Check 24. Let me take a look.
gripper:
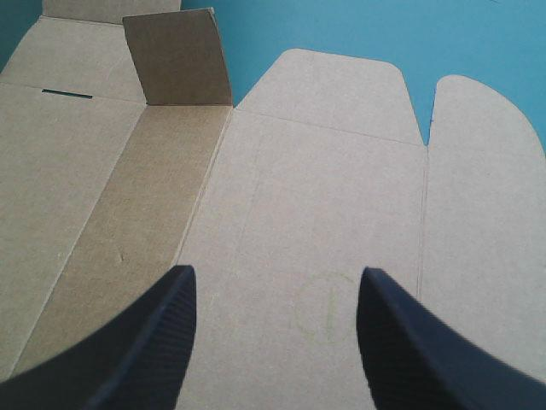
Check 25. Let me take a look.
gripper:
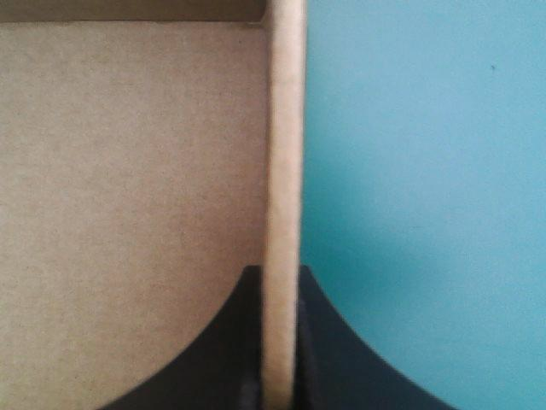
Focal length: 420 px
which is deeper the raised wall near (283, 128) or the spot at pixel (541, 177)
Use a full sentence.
For the raised wall near (283, 128) versus the spot at pixel (541, 177), the deeper object is the spot at pixel (541, 177).
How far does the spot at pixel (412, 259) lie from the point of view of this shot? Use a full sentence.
The depth of the spot at pixel (412, 259) is 15.9cm.
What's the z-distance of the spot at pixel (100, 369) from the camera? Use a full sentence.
Relative to the camera, the spot at pixel (100, 369) sits at a depth of 16.7cm.
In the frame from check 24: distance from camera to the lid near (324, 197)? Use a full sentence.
The distance from the camera to the lid near (324, 197) comes out to 36.3cm.
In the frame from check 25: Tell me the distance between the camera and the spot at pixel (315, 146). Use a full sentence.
The camera sees the spot at pixel (315, 146) at a depth of 16.2cm.
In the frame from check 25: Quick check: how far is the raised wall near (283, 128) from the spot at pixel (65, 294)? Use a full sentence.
Measured point to point, the raised wall near (283, 128) and the spot at pixel (65, 294) are 13.7cm apart.
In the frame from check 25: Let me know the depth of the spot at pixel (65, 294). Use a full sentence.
Judging by eye, the spot at pixel (65, 294) is 16.6cm from the camera.
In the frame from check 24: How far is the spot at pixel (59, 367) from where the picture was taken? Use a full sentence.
Looking through the camera, the spot at pixel (59, 367) is about 7.0cm away.
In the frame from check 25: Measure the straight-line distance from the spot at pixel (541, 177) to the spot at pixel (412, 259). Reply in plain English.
Straight-line distance, the spot at pixel (541, 177) to the spot at pixel (412, 259): 5.5cm.
